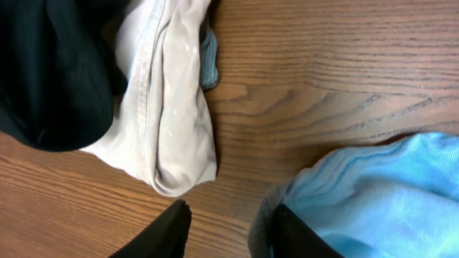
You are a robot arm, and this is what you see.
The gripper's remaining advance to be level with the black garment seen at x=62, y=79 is 0.08 metres.
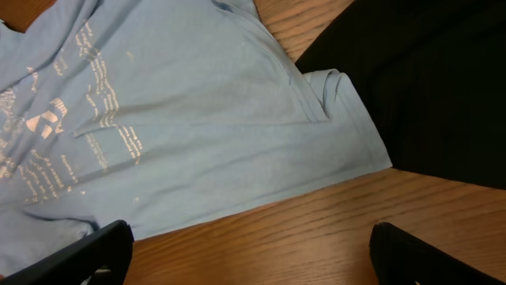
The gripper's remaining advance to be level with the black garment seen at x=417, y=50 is 0.16 metres.
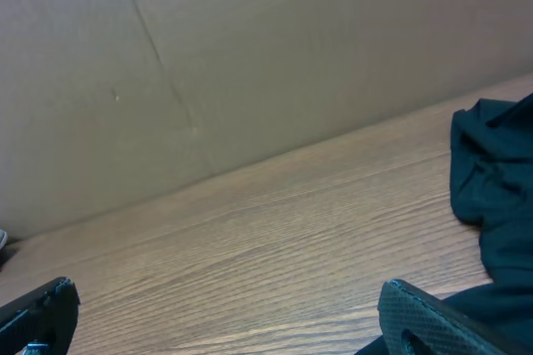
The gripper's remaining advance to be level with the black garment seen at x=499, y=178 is 0.23 metres.
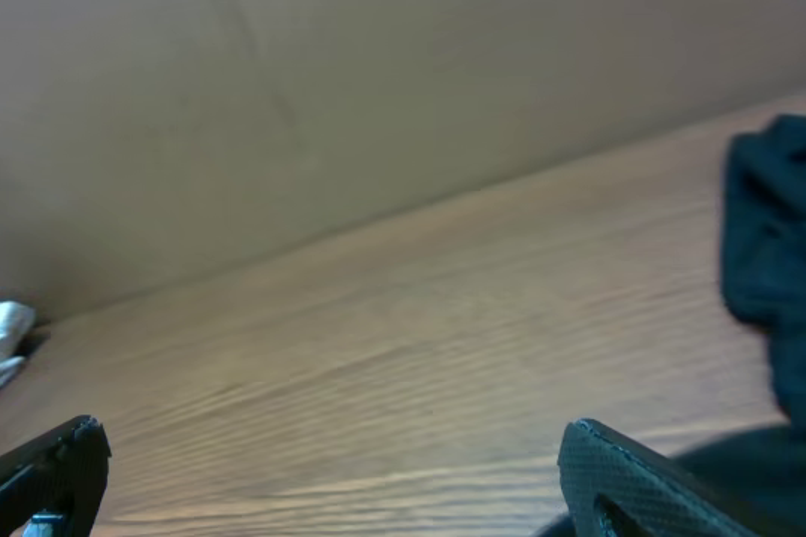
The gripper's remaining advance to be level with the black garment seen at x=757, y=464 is 0.09 metres.
